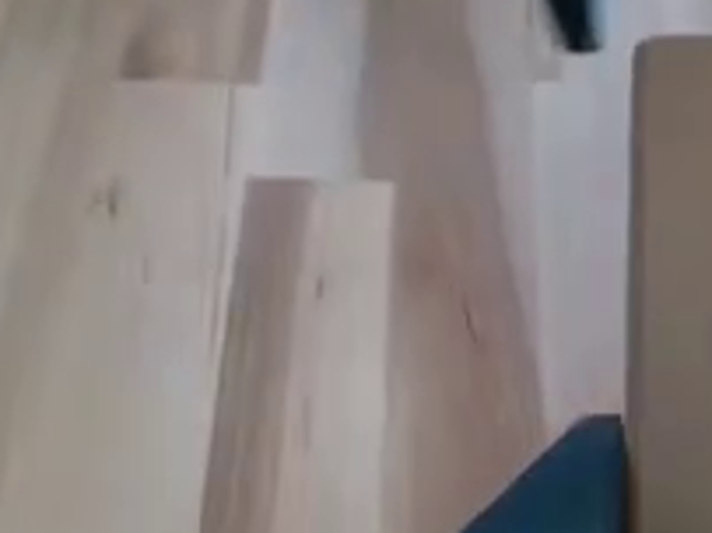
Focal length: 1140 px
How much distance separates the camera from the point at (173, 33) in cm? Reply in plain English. It's 41.1 cm away.
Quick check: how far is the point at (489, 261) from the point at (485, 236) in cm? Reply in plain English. ~0.9 cm
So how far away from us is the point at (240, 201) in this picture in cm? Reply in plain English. 36.7 cm, roughly.
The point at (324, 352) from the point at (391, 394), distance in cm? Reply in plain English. They're about 2.3 cm apart.
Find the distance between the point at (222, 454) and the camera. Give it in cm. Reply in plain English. About 31.7 cm.
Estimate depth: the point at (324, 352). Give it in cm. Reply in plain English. Around 33.4 cm.
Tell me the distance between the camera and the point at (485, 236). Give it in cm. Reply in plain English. It's about 35.7 cm away.
